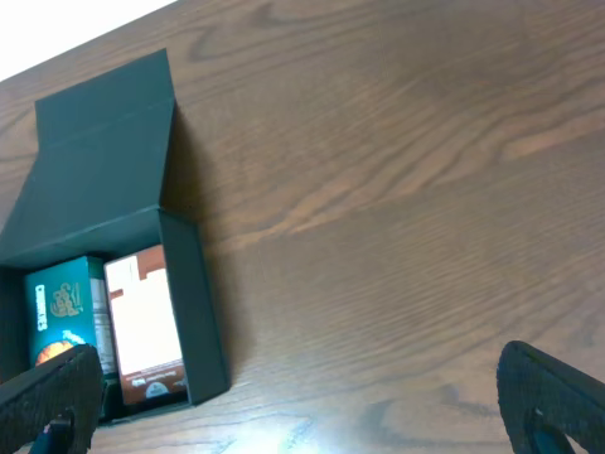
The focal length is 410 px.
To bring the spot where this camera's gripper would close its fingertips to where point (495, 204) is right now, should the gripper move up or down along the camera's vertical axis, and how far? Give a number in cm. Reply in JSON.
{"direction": "up", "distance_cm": 5.5}

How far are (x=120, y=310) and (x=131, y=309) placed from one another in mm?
14

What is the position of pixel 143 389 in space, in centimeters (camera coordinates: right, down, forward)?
(-15.7, 16.0, 39.9)

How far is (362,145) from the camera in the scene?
1.420 ft

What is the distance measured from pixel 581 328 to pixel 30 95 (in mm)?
700

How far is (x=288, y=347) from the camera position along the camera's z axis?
40.7cm

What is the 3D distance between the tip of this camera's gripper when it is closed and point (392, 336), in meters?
0.31

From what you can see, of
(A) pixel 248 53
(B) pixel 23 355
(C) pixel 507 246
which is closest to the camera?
(C) pixel 507 246

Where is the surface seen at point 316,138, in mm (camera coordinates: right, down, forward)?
(16, -97, 446)

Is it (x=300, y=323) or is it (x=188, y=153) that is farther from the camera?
(x=188, y=153)

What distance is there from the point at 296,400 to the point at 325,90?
0.33m

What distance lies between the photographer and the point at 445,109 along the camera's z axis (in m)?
0.42

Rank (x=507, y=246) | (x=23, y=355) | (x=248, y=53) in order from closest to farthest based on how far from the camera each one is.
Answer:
(x=507, y=246) → (x=23, y=355) → (x=248, y=53)

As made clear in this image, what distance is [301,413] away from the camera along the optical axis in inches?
15.45

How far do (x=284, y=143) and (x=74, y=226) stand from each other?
23.0cm

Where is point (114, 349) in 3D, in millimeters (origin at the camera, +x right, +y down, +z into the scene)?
(-198, 129, 424)

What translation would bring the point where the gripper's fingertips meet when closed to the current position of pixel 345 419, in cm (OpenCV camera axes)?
(4.3, 14.5, 28.8)

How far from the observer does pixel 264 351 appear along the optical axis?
412mm

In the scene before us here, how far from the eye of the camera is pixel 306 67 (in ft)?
1.53

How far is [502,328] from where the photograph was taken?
37.0 cm

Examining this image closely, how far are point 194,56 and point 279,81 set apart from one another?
0.12 meters

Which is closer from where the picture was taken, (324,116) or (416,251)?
(416,251)

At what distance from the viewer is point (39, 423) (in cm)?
7.2

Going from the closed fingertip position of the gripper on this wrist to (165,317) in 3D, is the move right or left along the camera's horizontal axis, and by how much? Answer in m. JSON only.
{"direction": "left", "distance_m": 0.136}

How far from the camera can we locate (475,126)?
1.348 feet

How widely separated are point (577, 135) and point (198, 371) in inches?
16.33

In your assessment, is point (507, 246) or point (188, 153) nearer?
point (507, 246)
